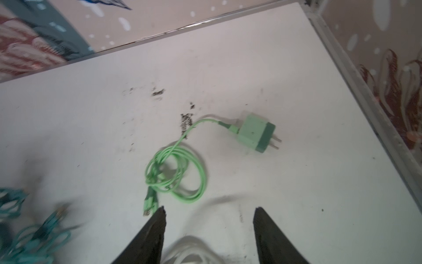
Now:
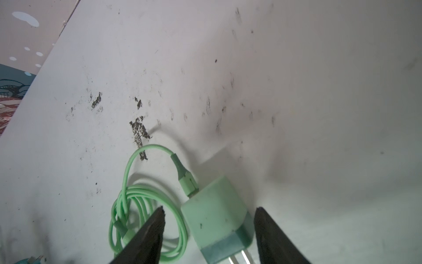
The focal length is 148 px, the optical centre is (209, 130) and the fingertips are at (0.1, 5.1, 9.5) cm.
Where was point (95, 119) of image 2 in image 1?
[151, 102]
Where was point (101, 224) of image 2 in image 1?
[124, 174]
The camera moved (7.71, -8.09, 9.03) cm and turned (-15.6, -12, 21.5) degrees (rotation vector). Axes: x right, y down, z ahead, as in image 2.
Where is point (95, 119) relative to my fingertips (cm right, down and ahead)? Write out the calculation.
In image 1: (151, 102)
Lens distortion: small
With the camera's turn undone = (151, 102) rotated by (15.6, 12, -21.5) degrees = (168, 80)
Shift in x = 168 - 95 = 73 px
Pixels from centre = 168 - 209 = -41 px
Depth = (focal length · move right - pixels from centre · move ahead) / shift = (148 · 7.71 - (-41) · 9.03) / 73 = (1141.08 - (-370.23)) / 73 = 1511.31 / 73 = 20.7 cm
Right of the camera ≈ -16.1 cm
Down from the camera ≈ -1.5 cm
Offset = (right, down, depth) - fingertips = (-16.1, -1.5, 20.7) - (0.1, 5.1, 9.5) = (-16.2, -6.6, 11.2) cm
Between the fingers? no
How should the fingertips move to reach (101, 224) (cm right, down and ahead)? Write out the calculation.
In image 1: (124, 174)
Lens distortion: small
With the camera's turn undone = (124, 174) rotated by (15.6, 12, -21.5) degrees = (176, 150)
Shift in x = 176 - 101 = 75 px
Pixels from centre = 176 - 209 = -33 px
Depth = (focal length · move right - pixels from centre · move ahead) / shift = (148 · 7.71 - (-33) · 9.03) / 75 = (1141.08 - (-297.99)) / 75 = 1439.07 / 75 = 19.2 cm
Right of the camera ≈ -14.1 cm
Down from the camera ≈ 11.4 cm
Offset = (right, down, depth) - fingertips = (-14.1, 11.4, 19.2) - (0.1, 5.1, 9.5) = (-14.2, 6.3, 9.7) cm
Between the fingers? no
